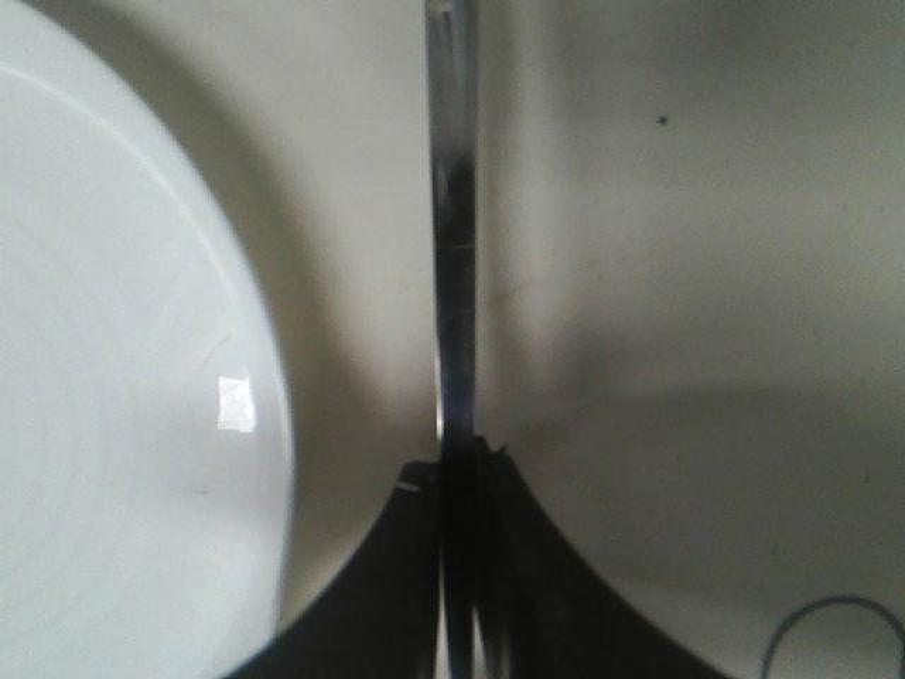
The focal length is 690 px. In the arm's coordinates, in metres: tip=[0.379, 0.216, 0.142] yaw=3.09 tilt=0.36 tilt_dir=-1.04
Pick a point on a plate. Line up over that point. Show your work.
Plate: pixel (146, 442)
Where the gripper would land: (484, 482)
Offset right in the picture: about -0.067 m
Offset up in the picture: about 0.008 m
Picture right, in the arm's axes = (cos(yaw), sin(yaw)) = (cos(3.09), sin(3.09)) = (-0.999, 0.052)
Picture up, in the arm's axes = (-sin(yaw), cos(yaw)) = (-0.052, -0.999)
Move = offset right * picture right + offset up * picture up = -0.067 * (-0.999, 0.052) + 0.008 * (-0.052, -0.999) = (0.067, -0.011) m
Goal = tip + move = (0.379, 0.216) + (0.067, -0.011) = (0.446, 0.205) m
Length of the move = sqrt(0.067^2 + (-0.011)^2) = 0.068 m
Lined up already (within 0.02 m)? 0.068 >= 0.02, so no
